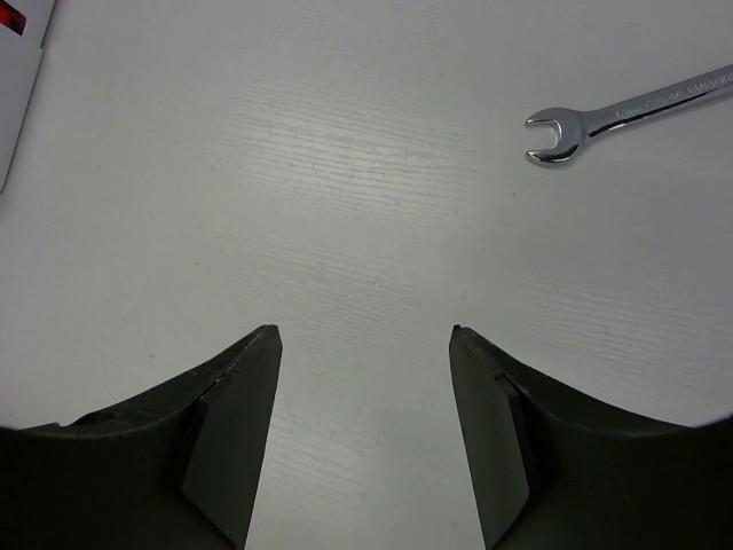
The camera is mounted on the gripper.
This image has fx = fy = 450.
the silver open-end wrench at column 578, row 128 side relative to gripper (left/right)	right
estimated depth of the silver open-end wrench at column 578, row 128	10 inches
